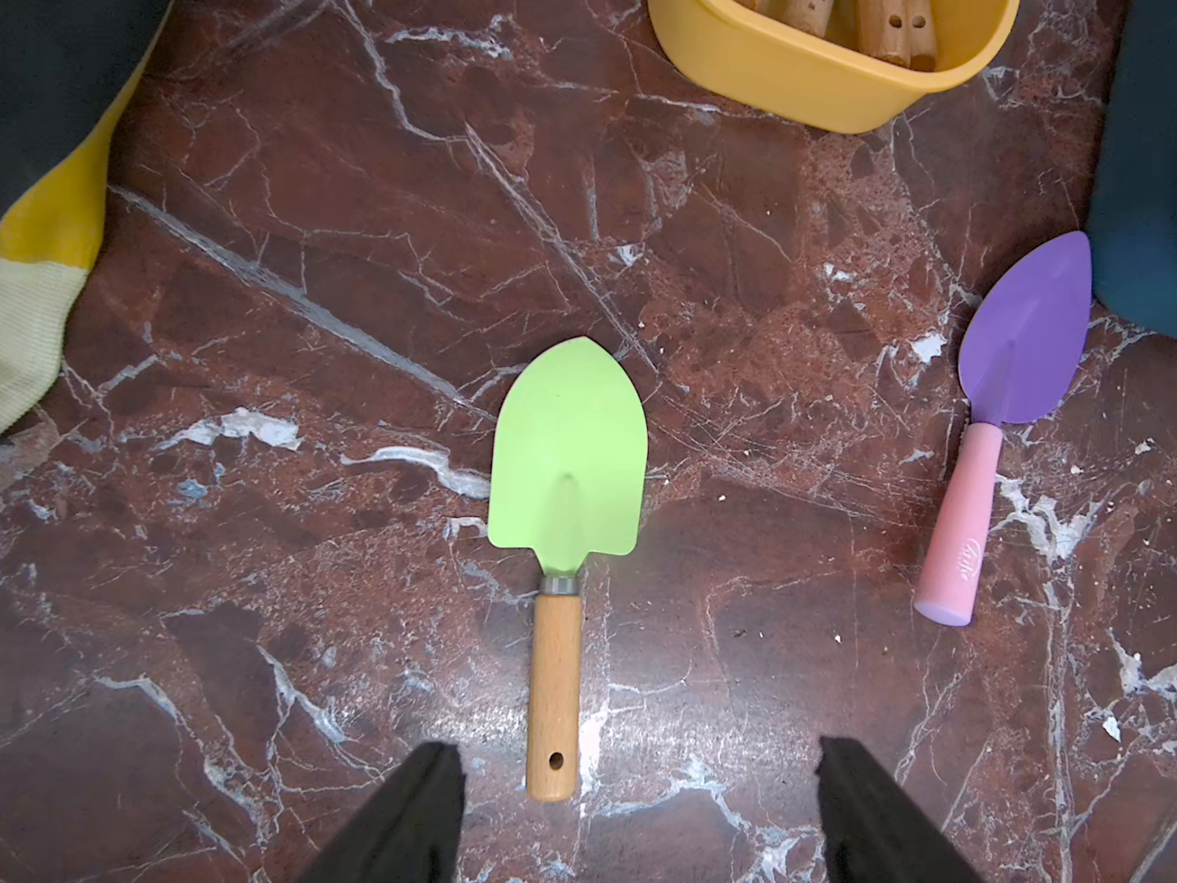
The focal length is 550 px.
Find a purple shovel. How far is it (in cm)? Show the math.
Location: (1026, 333)
Endpoints: (913, 604), (1071, 232)
Span in the image = sqrt((1071 - 913)^2 + (604 - 232)^2) = 404 px
Actual span: about 21.1 cm
Depth = focal length * actual span / span in the image = 550 * 21.1 / 404 = 28.7 cm
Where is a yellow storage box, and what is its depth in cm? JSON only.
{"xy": [796, 74], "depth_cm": 23.9}
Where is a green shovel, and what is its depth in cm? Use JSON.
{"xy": [571, 423], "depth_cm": 26.4}
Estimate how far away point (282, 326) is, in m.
0.245
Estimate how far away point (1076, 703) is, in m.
0.329
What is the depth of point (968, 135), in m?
0.309
